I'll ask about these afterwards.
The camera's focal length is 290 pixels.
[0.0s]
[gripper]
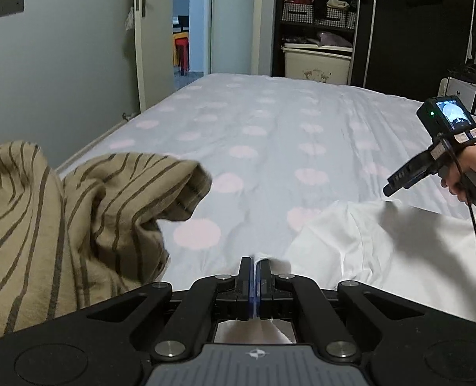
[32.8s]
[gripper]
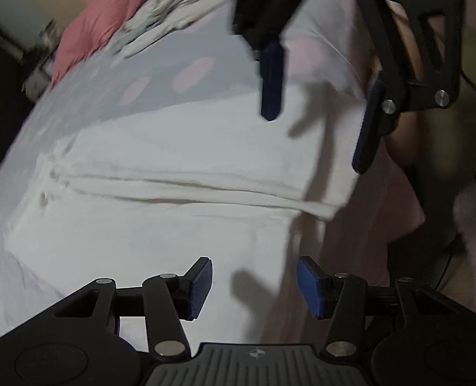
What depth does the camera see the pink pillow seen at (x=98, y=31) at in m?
About 0.95 m from the camera.
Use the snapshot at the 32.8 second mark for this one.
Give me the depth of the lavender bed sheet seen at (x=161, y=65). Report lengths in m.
It's about 0.46 m away.
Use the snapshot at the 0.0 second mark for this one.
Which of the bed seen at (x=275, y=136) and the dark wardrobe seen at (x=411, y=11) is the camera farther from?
The dark wardrobe is farther.
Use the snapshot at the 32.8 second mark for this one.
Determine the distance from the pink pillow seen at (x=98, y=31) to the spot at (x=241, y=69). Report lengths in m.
I get 1.00 m.
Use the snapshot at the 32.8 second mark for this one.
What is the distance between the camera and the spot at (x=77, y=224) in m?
Looks like 0.34 m.
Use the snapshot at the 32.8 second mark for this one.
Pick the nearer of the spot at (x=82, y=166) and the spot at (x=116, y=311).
It's the spot at (x=116, y=311).
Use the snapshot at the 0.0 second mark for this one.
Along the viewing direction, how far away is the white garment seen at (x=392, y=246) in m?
It's about 0.43 m away.
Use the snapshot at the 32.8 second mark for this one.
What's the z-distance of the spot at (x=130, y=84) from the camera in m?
0.49 m or so.
